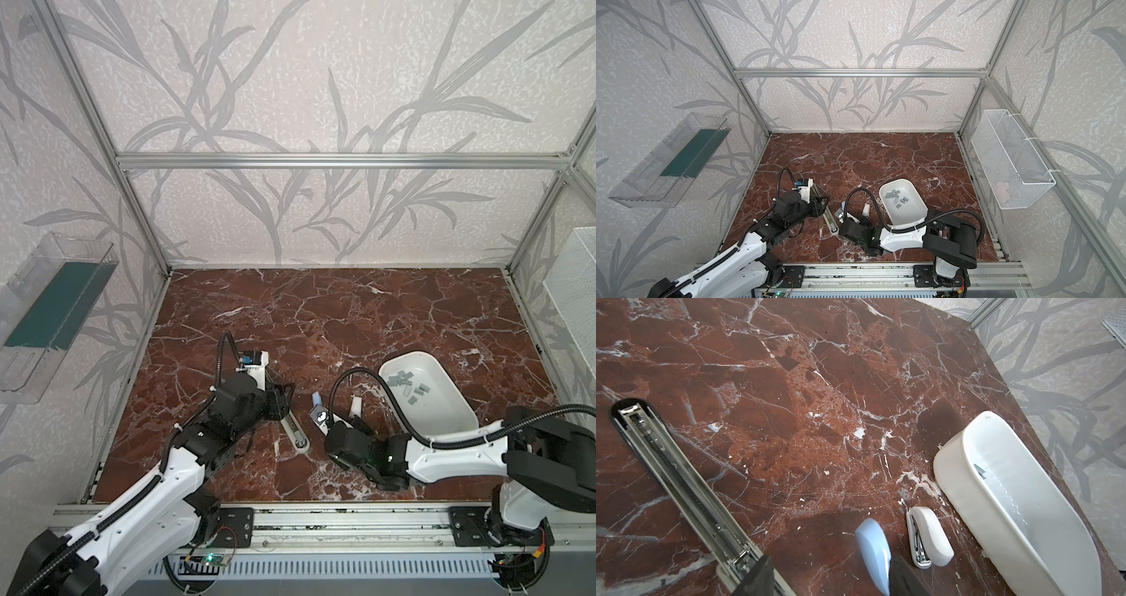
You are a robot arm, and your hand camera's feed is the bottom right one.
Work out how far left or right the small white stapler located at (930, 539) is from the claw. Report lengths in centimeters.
10.9 cm right

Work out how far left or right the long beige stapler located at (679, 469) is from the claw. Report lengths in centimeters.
11.3 cm left

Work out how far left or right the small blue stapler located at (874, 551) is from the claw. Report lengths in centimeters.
3.7 cm right

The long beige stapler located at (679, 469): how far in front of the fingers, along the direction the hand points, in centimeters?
7.8 cm

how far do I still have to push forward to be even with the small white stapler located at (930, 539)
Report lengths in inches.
4.0 in

